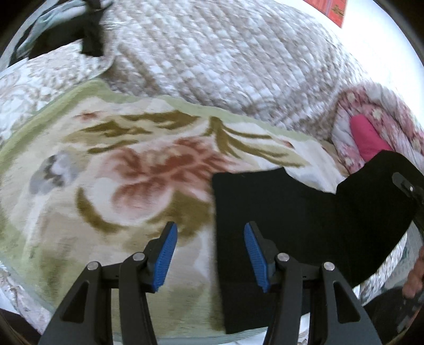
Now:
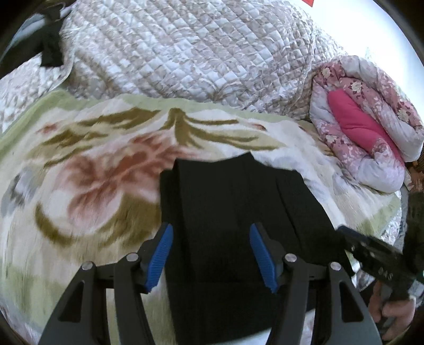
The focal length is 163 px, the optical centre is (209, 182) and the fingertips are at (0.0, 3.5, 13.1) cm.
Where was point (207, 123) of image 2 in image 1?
[243, 135]
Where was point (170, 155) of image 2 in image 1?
[213, 161]
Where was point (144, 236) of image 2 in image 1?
[194, 231]
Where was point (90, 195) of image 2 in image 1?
[137, 188]
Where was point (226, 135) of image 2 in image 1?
[261, 149]
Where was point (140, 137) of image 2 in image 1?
[183, 140]
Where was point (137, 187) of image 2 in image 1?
[189, 186]
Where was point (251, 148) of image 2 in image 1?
[282, 163]
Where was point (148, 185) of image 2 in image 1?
[198, 186]
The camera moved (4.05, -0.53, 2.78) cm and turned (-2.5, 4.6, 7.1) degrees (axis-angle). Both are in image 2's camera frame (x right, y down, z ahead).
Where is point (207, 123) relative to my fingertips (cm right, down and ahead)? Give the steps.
In image 1: (243, 135)
Lens distortion: too large to triangulate
Depth by eye ≈ 33.6 cm
Right of the camera ≈ -0.5 cm
Down from the camera ≈ -12.6 cm
From the fingertips = (right, down, depth) − fingertips = (-0.5, -12.6, 33.6) − (0.0, 3.5, 13.1) = (-0.5, -16.1, 20.5) cm
Between the fingers? no
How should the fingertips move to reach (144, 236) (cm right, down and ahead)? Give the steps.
In image 1: (194, 231)
Lens distortion: too large to triangulate
Depth by eye ≈ 14.4 cm
Right of the camera ≈ -6.4 cm
Down from the camera ≈ 5.2 cm
From the fingertips = (right, down, depth) − fingertips = (-6.4, 5.2, 14.4) − (0.0, 3.5, 13.1) = (-6.4, 1.7, 1.3) cm
Between the fingers? no
